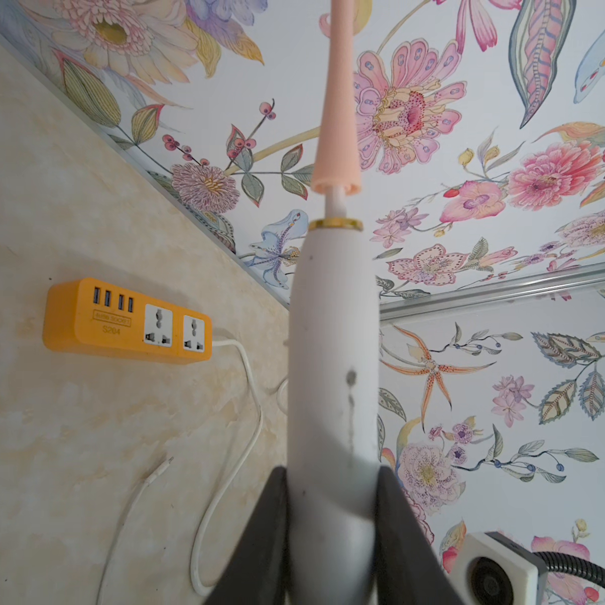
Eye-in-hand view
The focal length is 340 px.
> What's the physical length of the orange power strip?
6.1 inches.
